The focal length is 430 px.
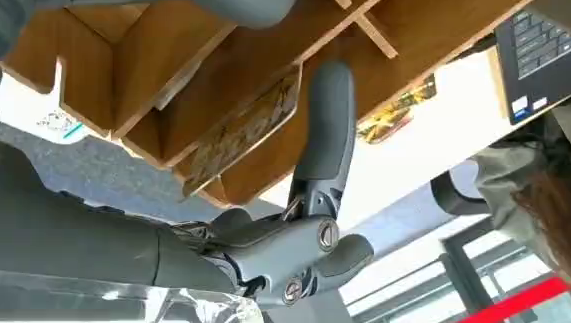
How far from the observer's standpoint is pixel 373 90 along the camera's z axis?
16.8 centimetres

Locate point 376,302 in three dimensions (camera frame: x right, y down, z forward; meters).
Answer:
(0.775, 1.196, 3.728)

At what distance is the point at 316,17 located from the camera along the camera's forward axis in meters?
0.158

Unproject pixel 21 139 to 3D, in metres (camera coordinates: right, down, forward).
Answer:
(-0.809, -0.068, 1.334)

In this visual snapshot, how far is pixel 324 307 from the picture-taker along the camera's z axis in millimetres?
1260

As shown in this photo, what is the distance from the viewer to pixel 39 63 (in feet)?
0.549

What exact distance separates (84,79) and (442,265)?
3744 mm

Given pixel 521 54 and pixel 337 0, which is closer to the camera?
pixel 337 0

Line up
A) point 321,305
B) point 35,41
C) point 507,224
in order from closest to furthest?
point 35,41, point 507,224, point 321,305

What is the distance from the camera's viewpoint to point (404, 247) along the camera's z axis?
3362 millimetres

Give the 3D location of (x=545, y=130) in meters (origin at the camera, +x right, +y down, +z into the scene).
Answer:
(0.455, -0.054, 0.741)

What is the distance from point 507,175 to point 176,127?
768 mm

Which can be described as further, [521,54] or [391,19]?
[521,54]

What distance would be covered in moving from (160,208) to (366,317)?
8.083 ft

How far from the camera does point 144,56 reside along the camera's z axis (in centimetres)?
18.5

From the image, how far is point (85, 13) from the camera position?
196 mm

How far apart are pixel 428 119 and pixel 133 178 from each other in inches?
55.33

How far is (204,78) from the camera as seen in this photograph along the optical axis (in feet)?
0.621

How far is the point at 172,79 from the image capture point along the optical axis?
16.7 cm

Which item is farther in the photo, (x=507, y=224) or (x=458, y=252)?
(x=458, y=252)

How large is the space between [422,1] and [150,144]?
12.7 centimetres

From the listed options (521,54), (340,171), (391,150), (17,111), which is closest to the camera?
(340,171)

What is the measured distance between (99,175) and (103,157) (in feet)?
0.330
